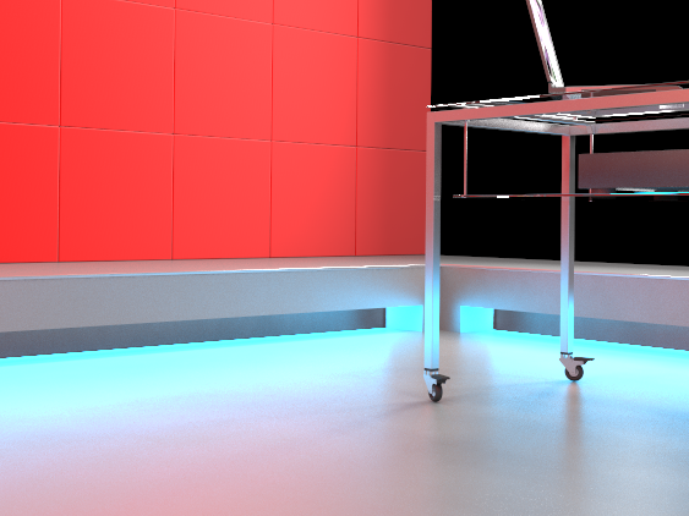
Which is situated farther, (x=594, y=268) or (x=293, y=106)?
(x=293, y=106)

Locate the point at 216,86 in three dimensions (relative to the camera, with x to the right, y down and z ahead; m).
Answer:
(-0.53, -0.70, 4.39)

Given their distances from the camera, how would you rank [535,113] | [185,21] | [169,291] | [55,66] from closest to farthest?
[535,113] → [169,291] → [55,66] → [185,21]

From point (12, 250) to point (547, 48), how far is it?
215 centimetres

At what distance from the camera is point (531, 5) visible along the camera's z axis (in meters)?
2.39

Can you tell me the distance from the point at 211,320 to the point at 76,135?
906 mm

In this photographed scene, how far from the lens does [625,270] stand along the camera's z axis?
12.7 ft

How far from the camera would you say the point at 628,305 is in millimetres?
3576

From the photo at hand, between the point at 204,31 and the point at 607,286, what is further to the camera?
the point at 204,31

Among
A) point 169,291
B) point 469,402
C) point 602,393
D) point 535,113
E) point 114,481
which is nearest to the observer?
point 114,481

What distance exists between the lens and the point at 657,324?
3.73 m

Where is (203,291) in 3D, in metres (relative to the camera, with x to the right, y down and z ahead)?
(-0.44, 0.11, 3.41)

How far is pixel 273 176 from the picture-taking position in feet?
15.2

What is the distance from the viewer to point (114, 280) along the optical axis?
319cm

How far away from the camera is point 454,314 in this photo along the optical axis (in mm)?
4122

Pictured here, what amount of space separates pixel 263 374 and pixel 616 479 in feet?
4.24

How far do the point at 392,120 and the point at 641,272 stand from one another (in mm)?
1676

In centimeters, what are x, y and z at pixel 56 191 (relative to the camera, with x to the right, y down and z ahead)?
(-105, -24, 392)

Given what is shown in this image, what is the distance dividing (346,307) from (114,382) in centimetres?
125

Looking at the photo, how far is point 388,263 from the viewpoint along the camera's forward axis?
166 inches

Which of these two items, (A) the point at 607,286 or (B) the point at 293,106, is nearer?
(A) the point at 607,286

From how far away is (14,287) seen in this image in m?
2.98

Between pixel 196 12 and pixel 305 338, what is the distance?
143 centimetres
